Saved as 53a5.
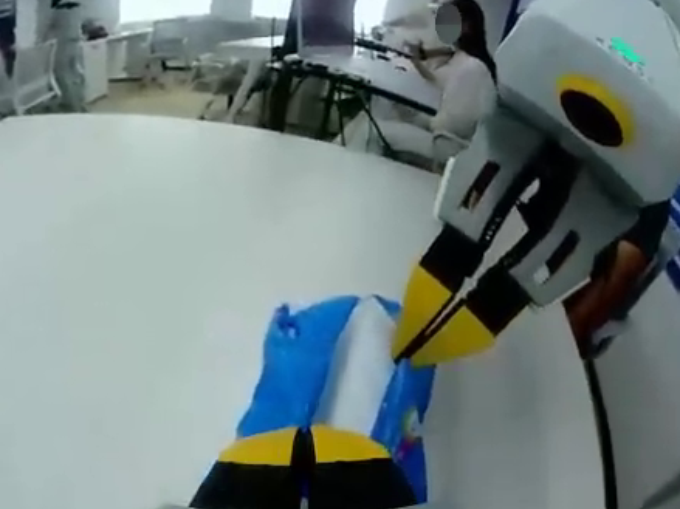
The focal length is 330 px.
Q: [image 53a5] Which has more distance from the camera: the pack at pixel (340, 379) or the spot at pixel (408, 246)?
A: The spot at pixel (408, 246)
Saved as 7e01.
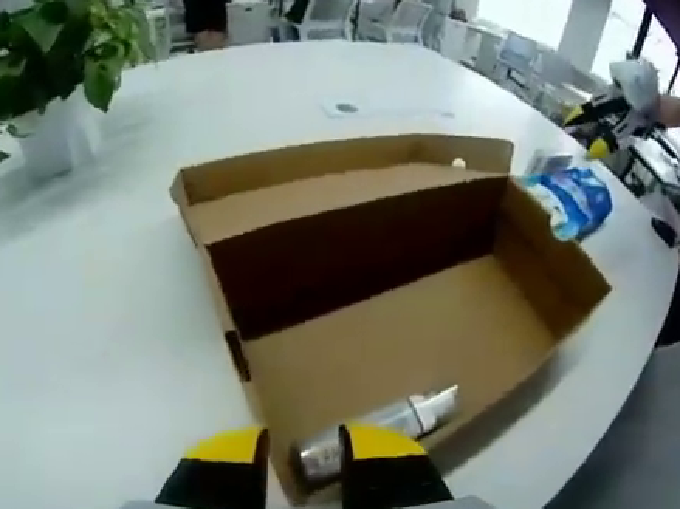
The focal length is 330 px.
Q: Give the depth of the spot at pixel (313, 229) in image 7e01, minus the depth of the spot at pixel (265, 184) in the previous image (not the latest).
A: -13.0 cm
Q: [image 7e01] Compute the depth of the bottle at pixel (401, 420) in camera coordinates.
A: 18.7 cm
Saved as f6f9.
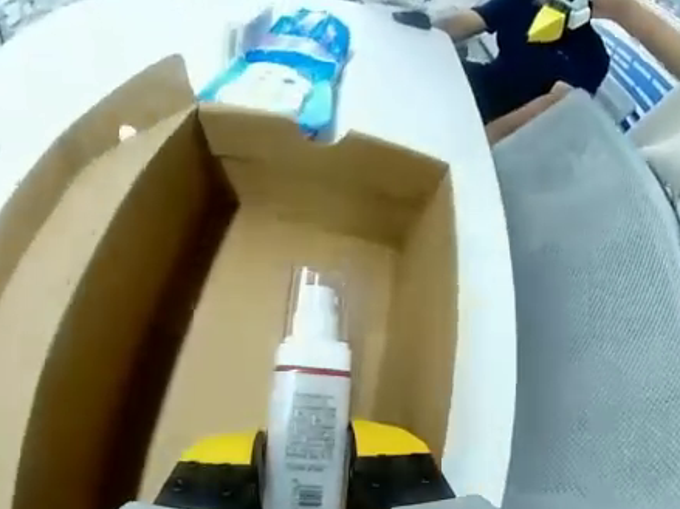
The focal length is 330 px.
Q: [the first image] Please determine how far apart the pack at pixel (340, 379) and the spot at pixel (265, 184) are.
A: 26.3 cm
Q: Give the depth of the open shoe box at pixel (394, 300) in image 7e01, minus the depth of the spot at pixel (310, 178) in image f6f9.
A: 7.8 cm
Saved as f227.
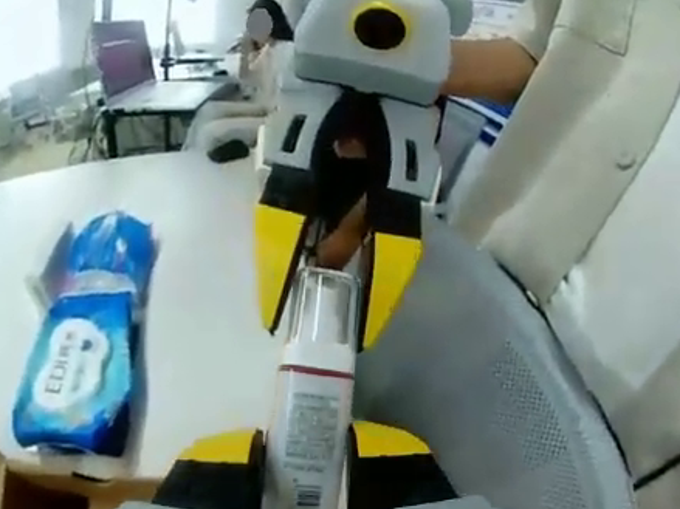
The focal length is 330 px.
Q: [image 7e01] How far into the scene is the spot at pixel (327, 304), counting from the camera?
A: 27.0 cm
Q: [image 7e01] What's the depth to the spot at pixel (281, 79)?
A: 62.4 cm
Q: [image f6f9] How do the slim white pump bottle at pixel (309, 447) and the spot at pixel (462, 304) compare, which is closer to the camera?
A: The slim white pump bottle at pixel (309, 447)
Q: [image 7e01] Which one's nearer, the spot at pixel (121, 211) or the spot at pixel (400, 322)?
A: The spot at pixel (400, 322)
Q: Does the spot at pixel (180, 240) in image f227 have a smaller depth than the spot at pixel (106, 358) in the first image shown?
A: Nope
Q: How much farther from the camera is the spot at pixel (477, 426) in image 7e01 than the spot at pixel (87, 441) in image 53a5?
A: 9.7 cm
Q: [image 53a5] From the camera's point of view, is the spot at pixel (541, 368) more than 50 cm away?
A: Nope
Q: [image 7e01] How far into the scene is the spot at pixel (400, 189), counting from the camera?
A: 24.9 cm
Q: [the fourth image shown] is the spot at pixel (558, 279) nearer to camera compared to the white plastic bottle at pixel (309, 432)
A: Nope
